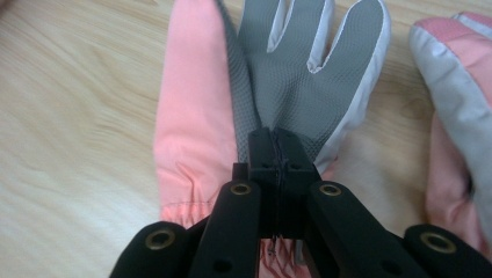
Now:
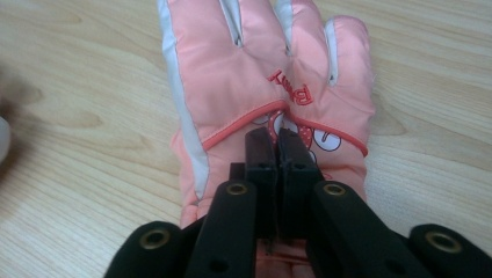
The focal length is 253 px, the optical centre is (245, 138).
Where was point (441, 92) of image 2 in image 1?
out of view
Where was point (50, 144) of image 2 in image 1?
hidden
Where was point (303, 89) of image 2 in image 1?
out of view
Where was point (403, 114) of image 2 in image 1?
out of view
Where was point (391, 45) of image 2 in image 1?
out of view
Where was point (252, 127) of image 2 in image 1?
moved
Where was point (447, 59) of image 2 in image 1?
out of view
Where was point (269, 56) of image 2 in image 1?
out of view
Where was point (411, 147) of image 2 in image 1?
out of view
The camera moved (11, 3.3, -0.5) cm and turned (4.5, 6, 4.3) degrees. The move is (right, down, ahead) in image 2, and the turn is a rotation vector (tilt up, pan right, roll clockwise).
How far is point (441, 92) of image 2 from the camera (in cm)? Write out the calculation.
In image 1: out of view, so can't triangulate
Depth: about 14.1 cm
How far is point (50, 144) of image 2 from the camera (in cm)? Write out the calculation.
In image 1: hidden, so can't triangulate
Depth: about 15.0 cm
